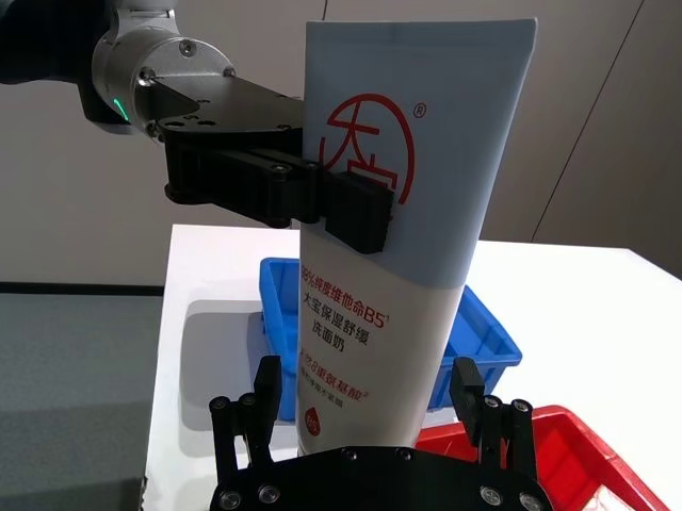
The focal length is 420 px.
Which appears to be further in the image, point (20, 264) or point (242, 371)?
point (20, 264)

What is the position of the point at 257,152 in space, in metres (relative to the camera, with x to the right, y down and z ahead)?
(-0.026, -0.032, 0.131)

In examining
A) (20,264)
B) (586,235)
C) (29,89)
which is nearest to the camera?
(29,89)

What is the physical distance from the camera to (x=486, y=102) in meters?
0.095

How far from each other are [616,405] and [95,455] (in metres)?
1.057

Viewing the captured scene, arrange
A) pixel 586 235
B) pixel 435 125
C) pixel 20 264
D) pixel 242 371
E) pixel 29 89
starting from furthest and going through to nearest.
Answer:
pixel 586 235 → pixel 20 264 → pixel 29 89 → pixel 242 371 → pixel 435 125

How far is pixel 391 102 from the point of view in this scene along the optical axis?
0.109 meters

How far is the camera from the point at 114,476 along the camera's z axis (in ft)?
3.063

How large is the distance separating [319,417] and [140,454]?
104.3 cm

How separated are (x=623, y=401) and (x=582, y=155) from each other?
134.4 centimetres

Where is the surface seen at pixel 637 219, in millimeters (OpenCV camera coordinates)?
(1302, -160, 1816)

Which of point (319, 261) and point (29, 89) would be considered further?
point (29, 89)

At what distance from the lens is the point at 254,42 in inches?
44.95

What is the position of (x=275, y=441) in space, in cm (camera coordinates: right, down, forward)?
(-5.5, 15.9, 35.8)

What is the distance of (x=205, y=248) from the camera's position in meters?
0.613

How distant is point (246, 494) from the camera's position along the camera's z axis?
0.364 ft

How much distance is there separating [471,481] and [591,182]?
184.3cm

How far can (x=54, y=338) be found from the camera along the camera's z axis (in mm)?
1258

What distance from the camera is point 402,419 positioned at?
14.5 centimetres

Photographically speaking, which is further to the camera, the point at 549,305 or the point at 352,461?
the point at 549,305

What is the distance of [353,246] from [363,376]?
0.146 ft

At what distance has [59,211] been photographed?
129.1 centimetres

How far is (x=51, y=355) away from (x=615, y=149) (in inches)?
80.57
